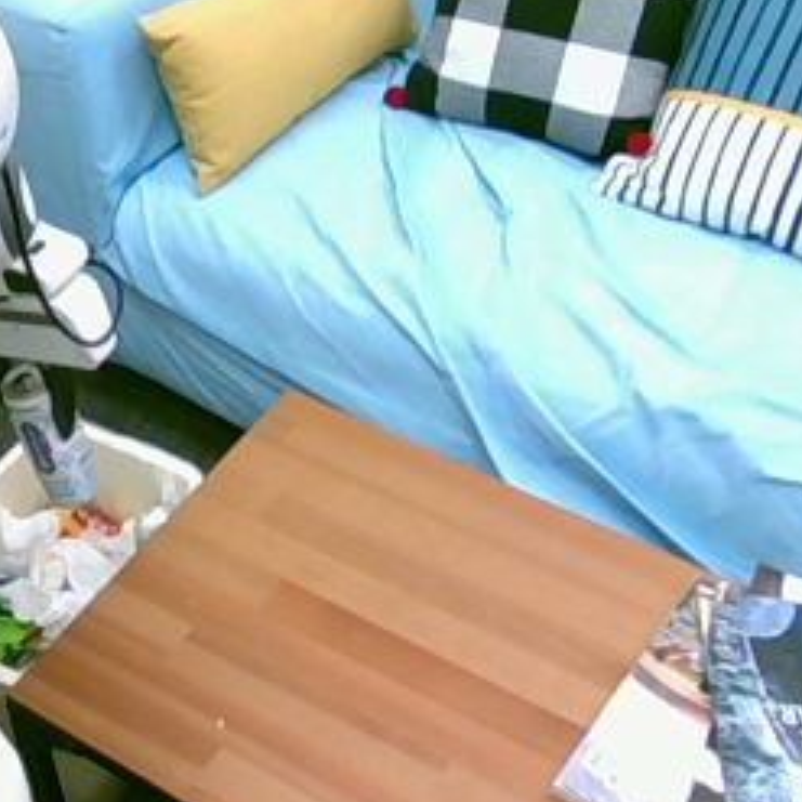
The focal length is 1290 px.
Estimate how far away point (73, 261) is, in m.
1.072
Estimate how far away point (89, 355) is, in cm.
109.8
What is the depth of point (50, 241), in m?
1.080
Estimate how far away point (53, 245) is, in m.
1.077
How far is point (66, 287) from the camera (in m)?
1.076
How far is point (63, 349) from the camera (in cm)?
111.0
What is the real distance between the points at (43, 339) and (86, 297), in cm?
6.0
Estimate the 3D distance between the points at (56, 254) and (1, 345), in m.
0.119
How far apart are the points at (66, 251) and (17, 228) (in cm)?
11.6
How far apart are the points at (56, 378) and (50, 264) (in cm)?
13.0
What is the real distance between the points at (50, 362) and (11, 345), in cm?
3.7
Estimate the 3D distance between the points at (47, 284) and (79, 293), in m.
0.037
